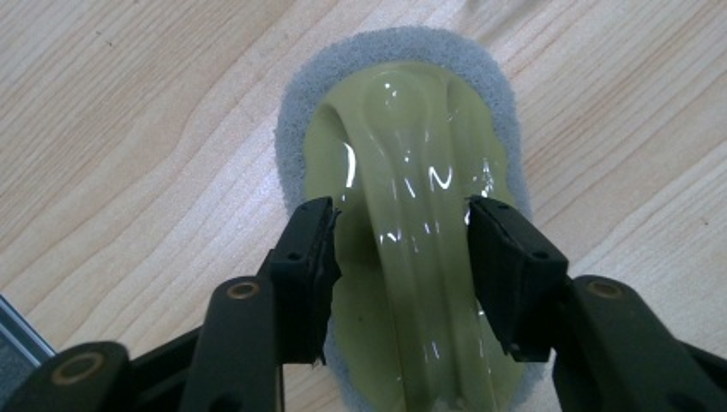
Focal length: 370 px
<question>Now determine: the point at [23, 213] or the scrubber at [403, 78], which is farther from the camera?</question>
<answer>the point at [23, 213]</answer>
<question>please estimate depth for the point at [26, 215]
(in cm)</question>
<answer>roughly 15cm</answer>
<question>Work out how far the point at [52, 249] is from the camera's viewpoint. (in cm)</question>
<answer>roughly 15cm</answer>
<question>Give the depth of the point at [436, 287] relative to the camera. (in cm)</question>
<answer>roughly 8cm</answer>
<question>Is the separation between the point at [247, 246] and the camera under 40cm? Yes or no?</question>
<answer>yes</answer>
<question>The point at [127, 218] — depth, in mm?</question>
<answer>roughly 146mm</answer>
